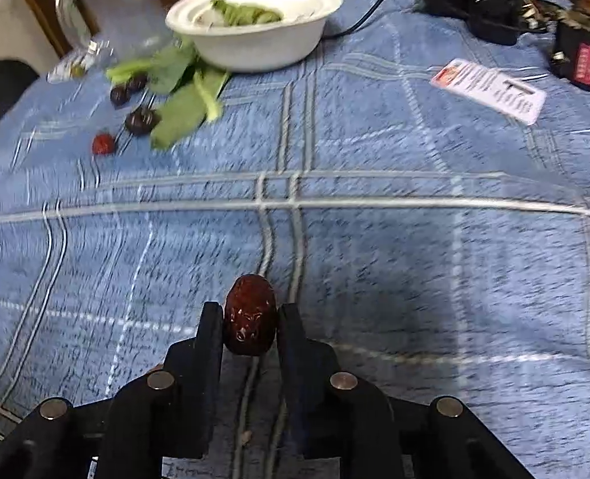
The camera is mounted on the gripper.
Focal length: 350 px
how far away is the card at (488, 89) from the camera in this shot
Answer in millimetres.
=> Depth: 214 millimetres.
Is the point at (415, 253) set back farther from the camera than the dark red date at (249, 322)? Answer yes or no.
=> Yes.
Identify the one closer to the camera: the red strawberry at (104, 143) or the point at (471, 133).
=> The point at (471, 133) is closer.
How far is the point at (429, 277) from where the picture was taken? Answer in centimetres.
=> 14.5 centimetres.
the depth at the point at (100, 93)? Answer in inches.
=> I'd estimate 13.2 inches.
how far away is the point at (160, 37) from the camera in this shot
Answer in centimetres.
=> About 33.0 centimetres from the camera.
